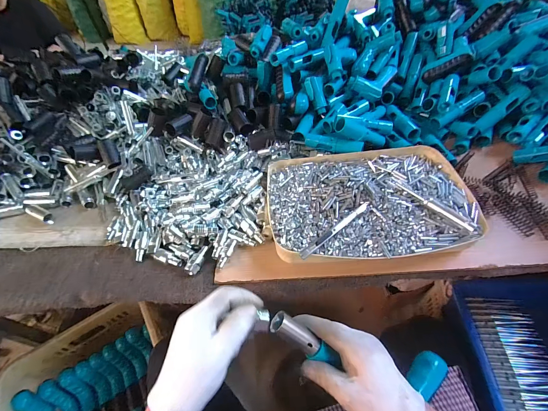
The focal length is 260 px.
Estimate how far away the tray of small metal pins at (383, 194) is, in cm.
45.3
